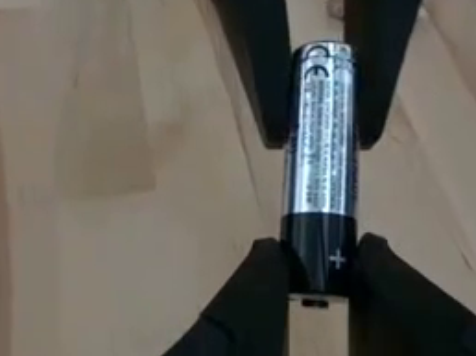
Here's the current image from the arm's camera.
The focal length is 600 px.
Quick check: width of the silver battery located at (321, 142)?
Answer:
Around 12 mm.
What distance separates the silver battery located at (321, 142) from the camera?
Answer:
Around 108 mm.
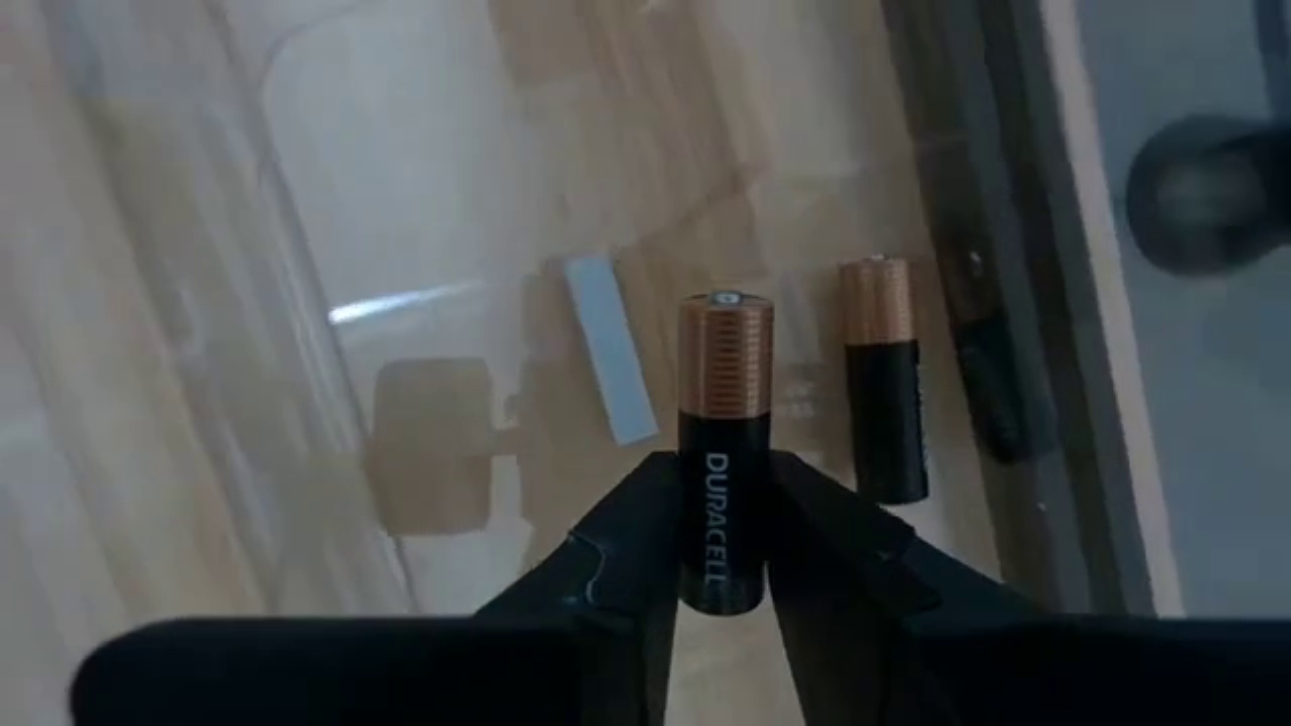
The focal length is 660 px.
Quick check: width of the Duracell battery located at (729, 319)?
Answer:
Around 13 mm.
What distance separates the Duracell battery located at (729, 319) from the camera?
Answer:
Around 93 mm.
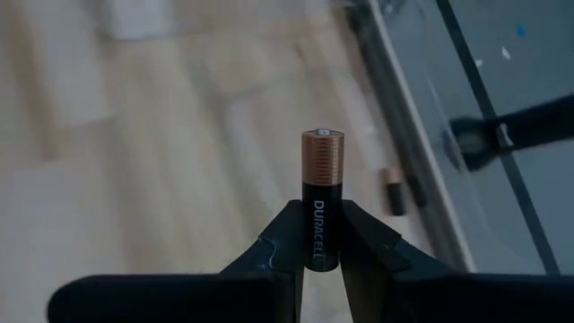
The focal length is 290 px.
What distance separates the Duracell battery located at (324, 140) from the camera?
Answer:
Around 92 mm.
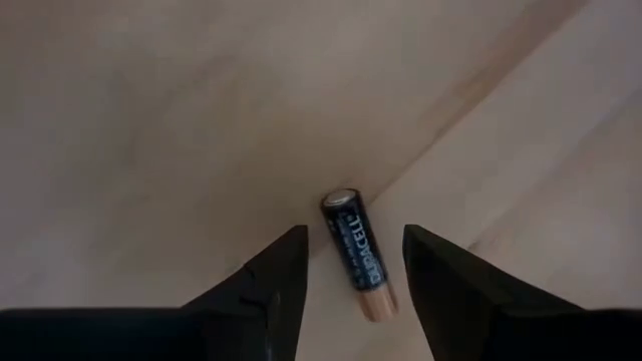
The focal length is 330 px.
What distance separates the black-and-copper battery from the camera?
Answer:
Around 109 mm.
